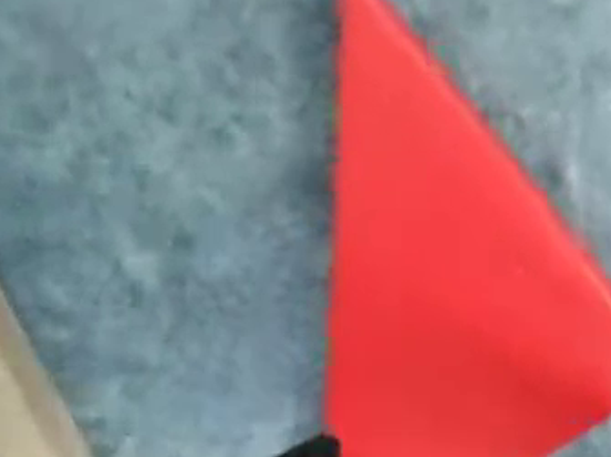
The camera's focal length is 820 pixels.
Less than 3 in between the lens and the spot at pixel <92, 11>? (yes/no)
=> no
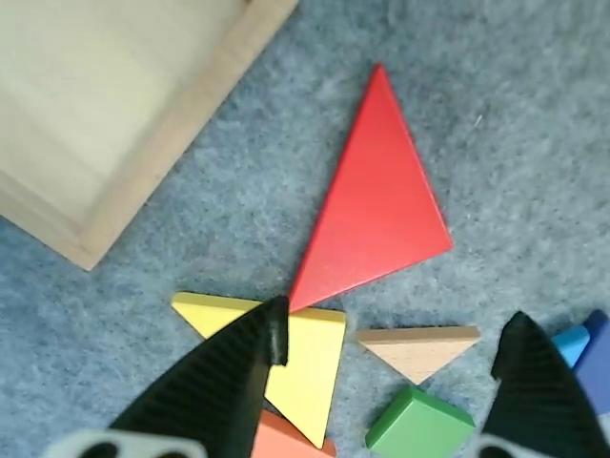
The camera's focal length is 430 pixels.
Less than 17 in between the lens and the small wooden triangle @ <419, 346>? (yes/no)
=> yes
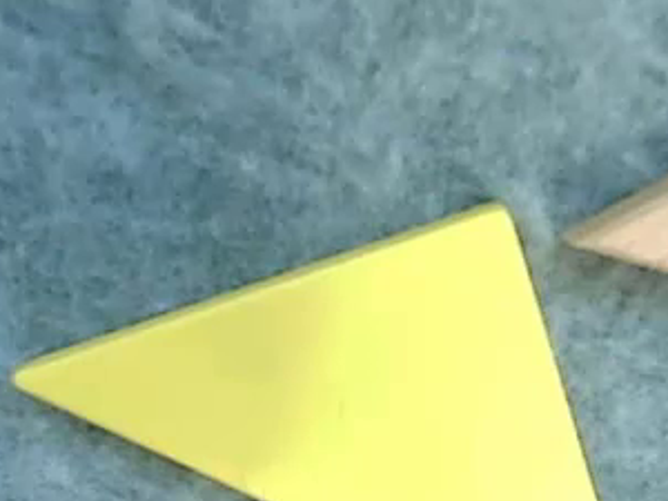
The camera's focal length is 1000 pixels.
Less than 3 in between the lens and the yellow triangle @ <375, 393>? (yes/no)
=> no
